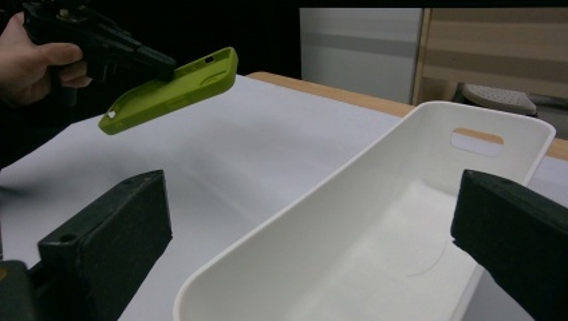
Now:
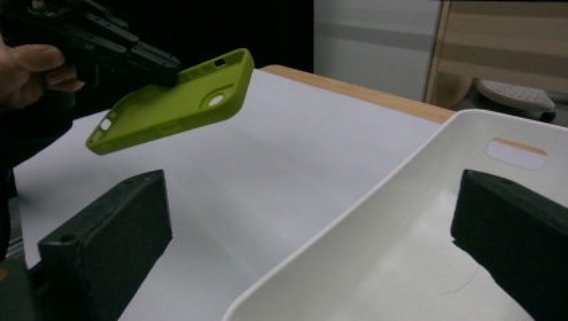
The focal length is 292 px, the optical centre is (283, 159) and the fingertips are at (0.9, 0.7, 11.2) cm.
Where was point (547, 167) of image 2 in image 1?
[504, 154]
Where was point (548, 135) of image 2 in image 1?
[504, 123]
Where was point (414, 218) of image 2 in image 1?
[386, 207]
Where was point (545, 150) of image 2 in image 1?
[502, 137]
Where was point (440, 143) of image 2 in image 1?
[403, 133]
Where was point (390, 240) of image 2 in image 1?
[361, 226]
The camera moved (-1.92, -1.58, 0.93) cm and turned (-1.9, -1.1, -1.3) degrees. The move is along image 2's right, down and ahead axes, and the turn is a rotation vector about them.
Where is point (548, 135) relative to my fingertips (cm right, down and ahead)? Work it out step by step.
In image 1: (504, 123)
Lens distortion: small
Corrected for the turn = (504, 123) rotated by (1.9, 1.1, 1.3) degrees = (515, 118)
Shift in x = 515 - 548 = -33 px
Pixels from centre = 515 - 283 = 232 px
Depth = (focal length × move right - pixels from centre × move ahead) / shift = (292 × (-1.92) - 232 × 0.93) / (-33) = (-560.64 - 215.76) / (-33) = -776.4 / (-33) = 23.5 cm
Right of the camera ≈ 21.6 cm
Down from the camera ≈ -2.0 cm
Offset = (right, down, depth) - fingertips = (21.6, -2.0, 23.5) - (0.9, 0.7, 11.2) = (20.7, -2.7, 12.3) cm
Between the fingers? no
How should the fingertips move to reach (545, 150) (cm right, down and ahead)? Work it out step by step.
In image 1: (502, 137)
Lens distortion: small
Corrected for the turn = (502, 137) rotated by (1.9, 1.1, 1.3) degrees = (512, 132)
Shift in x = 512 - 545 = -33 px
Pixels from centre = 512 - 283 = 229 px
Depth = (focal length × move right - pixels from centre × move ahead) / shift = (292 × (-1.92) - 229 × 0.93) / (-33) = (-560.64 - 212.97) / (-33) = -773.61 / (-33) = 23.4 cm
Right of the camera ≈ 21.2 cm
Down from the camera ≈ -0.8 cm
Offset = (right, down, depth) - fingertips = (21.2, -0.8, 23.4) - (0.9, 0.7, 11.2) = (20.3, -1.5, 12.2) cm
Between the fingers? no
